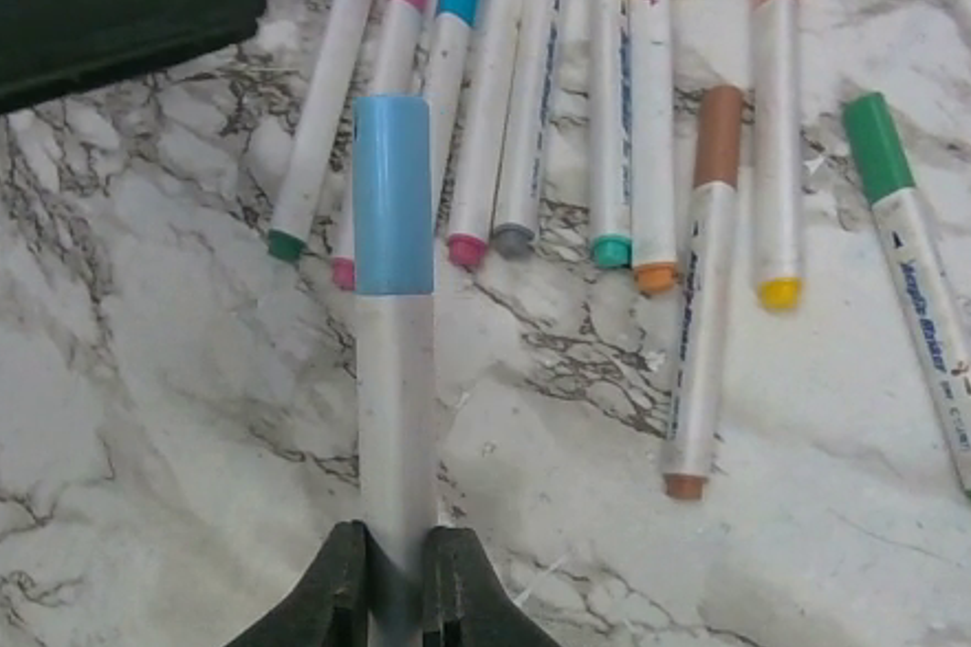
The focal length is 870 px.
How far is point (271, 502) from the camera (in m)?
0.276
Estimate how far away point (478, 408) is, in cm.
26.8
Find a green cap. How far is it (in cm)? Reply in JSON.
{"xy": [877, 150], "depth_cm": 24.6}
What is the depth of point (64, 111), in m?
0.302
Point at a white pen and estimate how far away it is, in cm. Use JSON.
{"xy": [540, 34], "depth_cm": 27.0}
